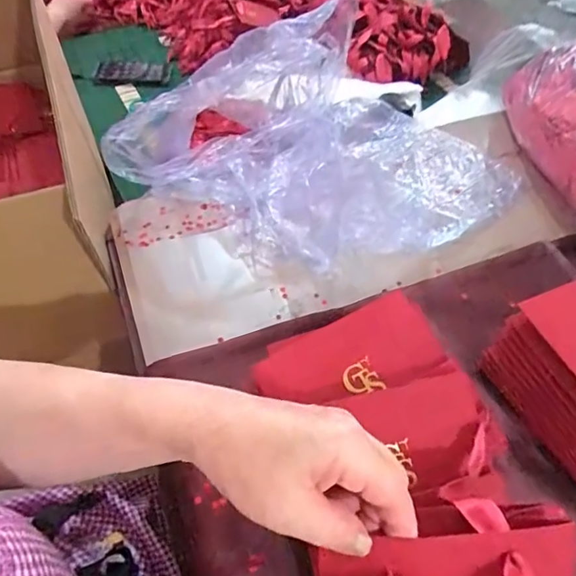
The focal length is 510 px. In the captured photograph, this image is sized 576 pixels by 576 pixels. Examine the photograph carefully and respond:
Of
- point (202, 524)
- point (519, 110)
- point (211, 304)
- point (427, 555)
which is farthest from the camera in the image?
point (519, 110)

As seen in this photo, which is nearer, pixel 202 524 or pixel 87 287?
pixel 202 524

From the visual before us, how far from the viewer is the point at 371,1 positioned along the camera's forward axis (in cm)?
110.3

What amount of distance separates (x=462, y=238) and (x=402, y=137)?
0.551 ft

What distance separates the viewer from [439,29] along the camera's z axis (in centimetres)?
106.8

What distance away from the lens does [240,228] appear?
515mm

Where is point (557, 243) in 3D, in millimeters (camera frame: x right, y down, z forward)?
(276, -46, 513)

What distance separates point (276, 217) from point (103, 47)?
3.252 feet

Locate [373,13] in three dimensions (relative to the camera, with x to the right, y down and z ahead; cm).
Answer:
(18.8, -60.5, 109.5)

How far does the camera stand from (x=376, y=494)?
24.8 centimetres

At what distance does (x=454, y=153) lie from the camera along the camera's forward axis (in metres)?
0.592

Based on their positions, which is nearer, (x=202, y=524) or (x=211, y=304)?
(x=202, y=524)

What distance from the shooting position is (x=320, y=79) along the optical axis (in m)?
0.573

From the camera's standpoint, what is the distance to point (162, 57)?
1124 mm

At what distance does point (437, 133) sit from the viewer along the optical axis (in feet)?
2.029

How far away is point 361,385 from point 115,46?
3.817 feet

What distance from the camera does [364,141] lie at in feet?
1.884

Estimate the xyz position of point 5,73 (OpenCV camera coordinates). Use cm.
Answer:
(-49.7, -37.8, 89.0)

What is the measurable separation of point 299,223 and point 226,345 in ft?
0.474

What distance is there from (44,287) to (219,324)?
0.653 feet

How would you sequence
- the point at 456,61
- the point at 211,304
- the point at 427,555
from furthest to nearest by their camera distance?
the point at 456,61 > the point at 211,304 > the point at 427,555

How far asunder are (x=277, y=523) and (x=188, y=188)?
381mm

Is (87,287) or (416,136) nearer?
(87,287)
